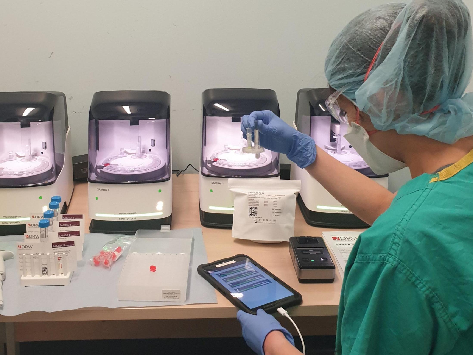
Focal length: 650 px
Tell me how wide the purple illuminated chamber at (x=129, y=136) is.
0.21 m
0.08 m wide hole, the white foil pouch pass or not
no
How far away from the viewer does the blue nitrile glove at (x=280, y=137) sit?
1.37 m
